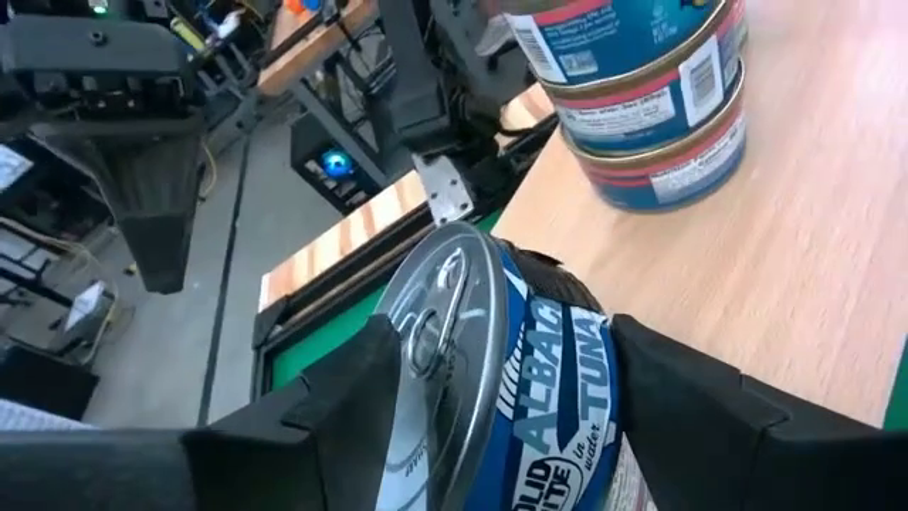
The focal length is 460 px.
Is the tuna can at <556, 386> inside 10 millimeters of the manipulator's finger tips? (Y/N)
N.
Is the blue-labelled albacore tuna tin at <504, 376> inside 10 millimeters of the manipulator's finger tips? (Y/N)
N.
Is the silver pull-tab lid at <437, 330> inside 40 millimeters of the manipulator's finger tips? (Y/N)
Y.
